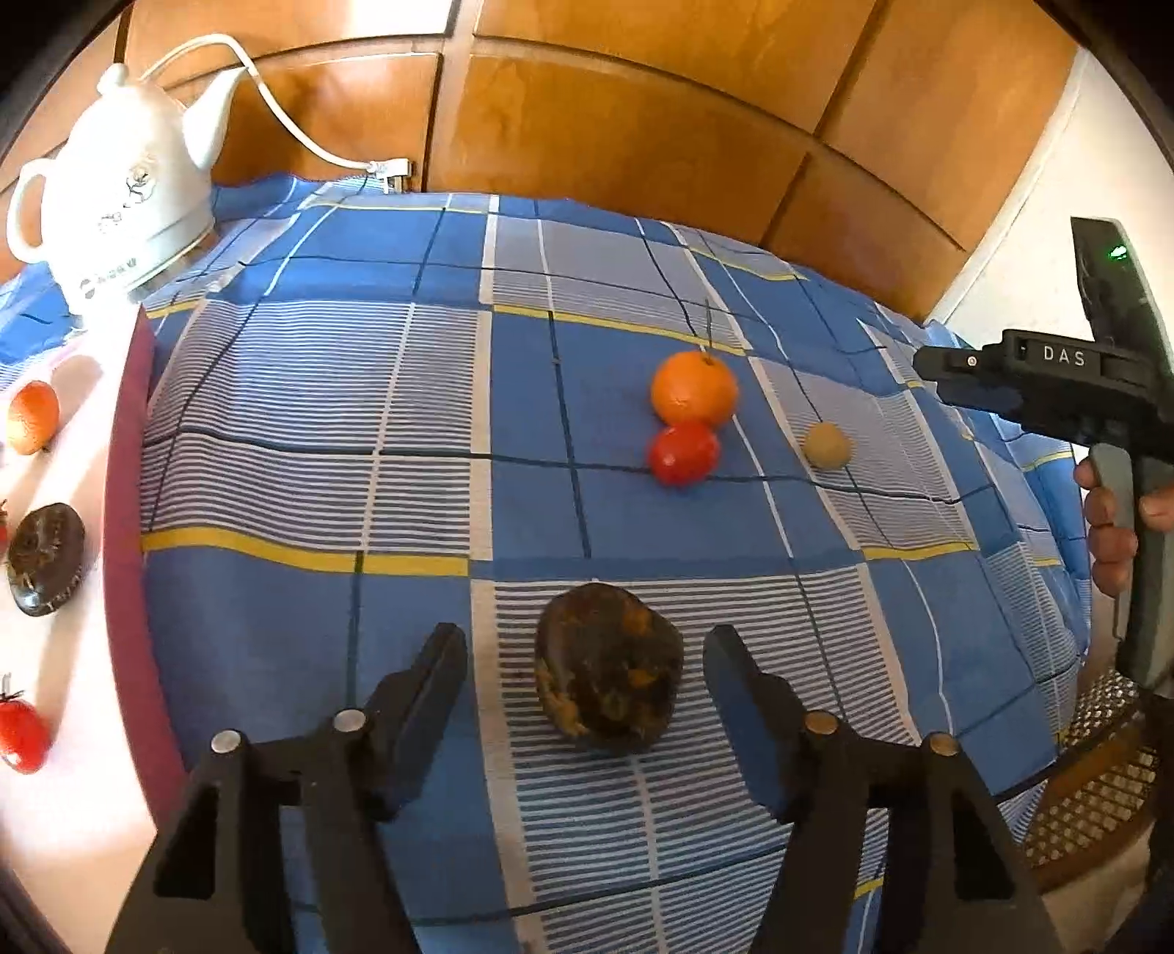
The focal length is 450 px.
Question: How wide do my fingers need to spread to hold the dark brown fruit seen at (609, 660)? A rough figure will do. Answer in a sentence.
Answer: A grasp on the dark brown fruit seen at (609, 660) requires a jaw opening of about 4 cm.

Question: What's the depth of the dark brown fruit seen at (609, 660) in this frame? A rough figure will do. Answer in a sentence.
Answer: The dark brown fruit seen at (609, 660) is at a depth of 10 cm.

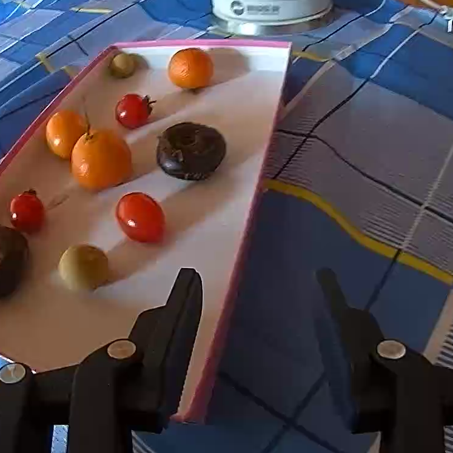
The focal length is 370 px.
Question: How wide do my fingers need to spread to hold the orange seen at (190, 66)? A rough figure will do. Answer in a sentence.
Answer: A grasp on the orange seen at (190, 66) requires a jaw opening of about 4 cm.

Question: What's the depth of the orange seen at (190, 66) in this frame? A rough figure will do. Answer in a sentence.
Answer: The orange seen at (190, 66) is at a depth of 30 cm.

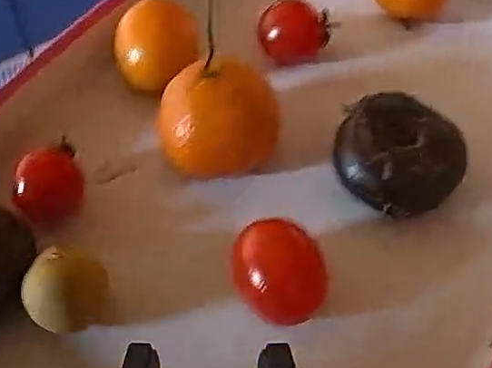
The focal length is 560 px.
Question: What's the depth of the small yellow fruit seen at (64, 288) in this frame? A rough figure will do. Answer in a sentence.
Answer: The small yellow fruit seen at (64, 288) is at a depth of 15 cm.

